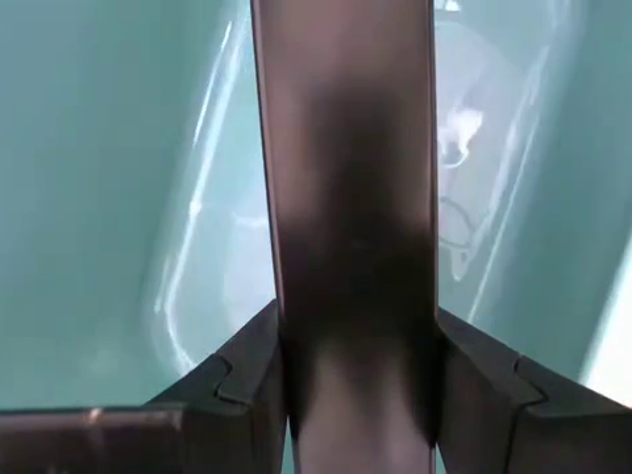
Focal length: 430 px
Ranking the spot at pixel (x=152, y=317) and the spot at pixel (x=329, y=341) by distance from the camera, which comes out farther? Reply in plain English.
The spot at pixel (x=152, y=317) is further away.
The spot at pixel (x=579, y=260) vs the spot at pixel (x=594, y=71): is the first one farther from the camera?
No
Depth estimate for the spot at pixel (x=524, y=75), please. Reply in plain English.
Roughly 183 mm from the viewpoint.
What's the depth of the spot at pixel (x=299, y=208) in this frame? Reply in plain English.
Estimated at 74 mm.
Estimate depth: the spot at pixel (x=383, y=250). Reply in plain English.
Estimated at 75 mm.
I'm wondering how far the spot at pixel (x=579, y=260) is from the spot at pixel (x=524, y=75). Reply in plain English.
Somewhere around 89 mm.
